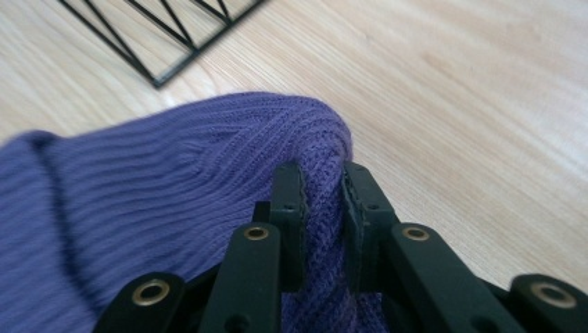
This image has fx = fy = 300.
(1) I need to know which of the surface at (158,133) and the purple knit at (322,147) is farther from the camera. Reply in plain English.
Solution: That's the surface at (158,133).
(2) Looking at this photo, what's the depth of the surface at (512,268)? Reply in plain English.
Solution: Approximately 0.142 m.
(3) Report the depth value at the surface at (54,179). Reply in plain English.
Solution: Roughly 0.158 m.
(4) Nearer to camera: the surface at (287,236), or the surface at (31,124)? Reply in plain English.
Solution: The closer one is the surface at (287,236).
